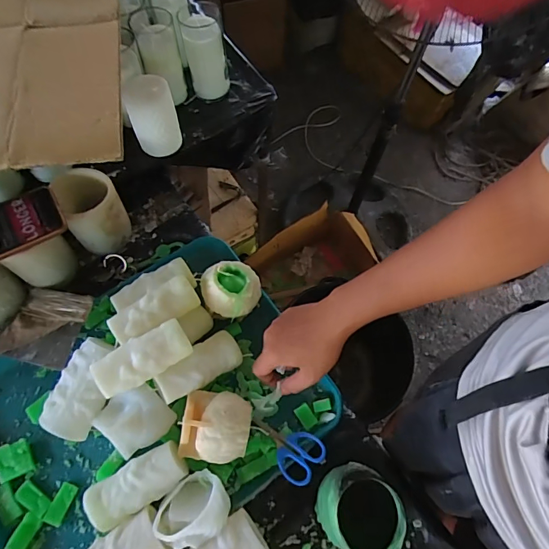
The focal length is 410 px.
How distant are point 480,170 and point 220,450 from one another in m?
1.573

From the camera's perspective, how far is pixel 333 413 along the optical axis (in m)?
0.549

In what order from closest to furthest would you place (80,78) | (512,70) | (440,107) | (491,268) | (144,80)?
(491,268) → (80,78) → (144,80) → (512,70) → (440,107)

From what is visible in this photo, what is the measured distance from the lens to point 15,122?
494 millimetres

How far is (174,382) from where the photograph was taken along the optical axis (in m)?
0.502

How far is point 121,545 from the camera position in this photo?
0.446 m

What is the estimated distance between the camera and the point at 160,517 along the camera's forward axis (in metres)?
0.461

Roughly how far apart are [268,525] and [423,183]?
1355 millimetres

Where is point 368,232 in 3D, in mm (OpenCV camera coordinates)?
(319, -142, 1374)

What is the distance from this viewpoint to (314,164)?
1522 millimetres

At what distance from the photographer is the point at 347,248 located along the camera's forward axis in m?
1.342

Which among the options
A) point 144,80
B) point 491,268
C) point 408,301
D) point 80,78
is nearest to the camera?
point 491,268

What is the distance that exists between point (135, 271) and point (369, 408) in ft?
2.713

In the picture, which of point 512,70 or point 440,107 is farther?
point 440,107

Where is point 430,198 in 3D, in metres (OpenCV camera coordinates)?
(0.595, -0.288, 1.545)

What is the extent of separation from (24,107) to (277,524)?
61.1 cm

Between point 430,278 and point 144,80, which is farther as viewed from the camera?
point 144,80

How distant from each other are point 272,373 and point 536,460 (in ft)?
0.952

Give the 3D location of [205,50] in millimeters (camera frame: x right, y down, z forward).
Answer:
(-110, -353, 640)

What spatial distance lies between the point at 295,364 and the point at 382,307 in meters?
0.127

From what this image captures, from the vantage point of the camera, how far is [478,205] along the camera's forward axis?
1.274 feet

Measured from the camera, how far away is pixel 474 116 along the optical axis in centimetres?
172.3

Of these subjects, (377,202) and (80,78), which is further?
(377,202)
